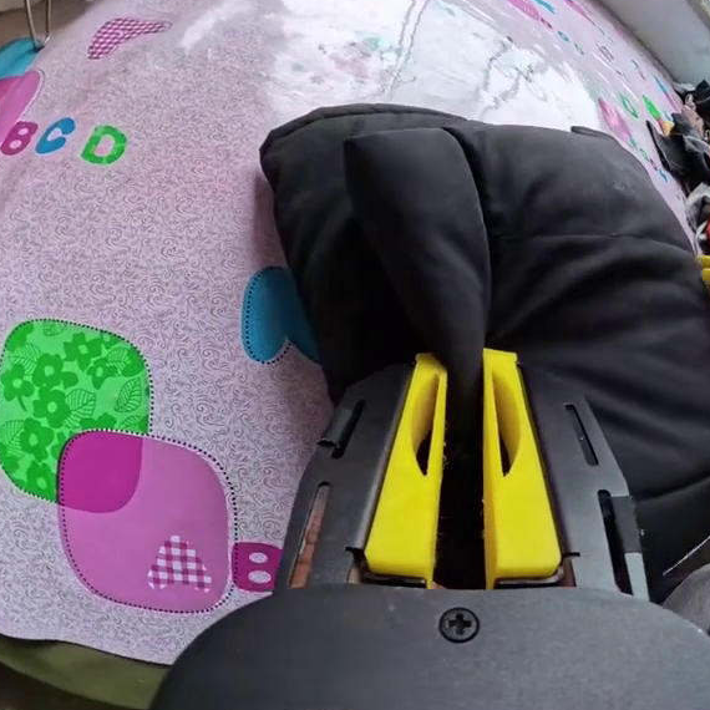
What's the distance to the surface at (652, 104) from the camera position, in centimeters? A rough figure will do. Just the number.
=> 71
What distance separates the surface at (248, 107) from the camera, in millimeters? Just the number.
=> 286
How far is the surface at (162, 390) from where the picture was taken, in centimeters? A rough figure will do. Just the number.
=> 23
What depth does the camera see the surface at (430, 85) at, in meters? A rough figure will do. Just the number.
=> 0.36
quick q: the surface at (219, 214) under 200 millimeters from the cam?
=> no
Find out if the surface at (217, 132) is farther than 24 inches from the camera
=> no
